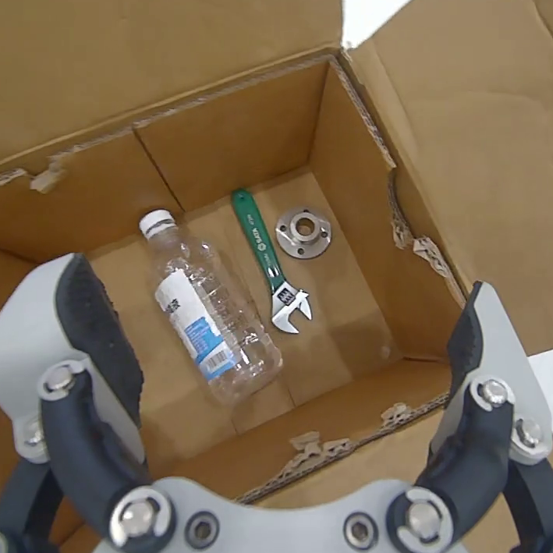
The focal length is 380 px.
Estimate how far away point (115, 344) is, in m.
0.10
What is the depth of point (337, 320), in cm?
37.1
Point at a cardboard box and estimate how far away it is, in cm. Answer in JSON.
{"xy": [47, 57], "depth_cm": 19.8}
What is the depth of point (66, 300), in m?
0.09
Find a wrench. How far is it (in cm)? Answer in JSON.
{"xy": [286, 299], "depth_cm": 36.7}
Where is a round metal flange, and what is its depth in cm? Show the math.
Position in the image: (303, 234)
Opposite edges: (275, 232), (331, 232)
Apparent span = 331 - 275 = 56 px
Actual span ~ 5.7 cm
Depth = focal length * actual span / apparent span = 380 * 5.7 / 56 = 38.7 cm
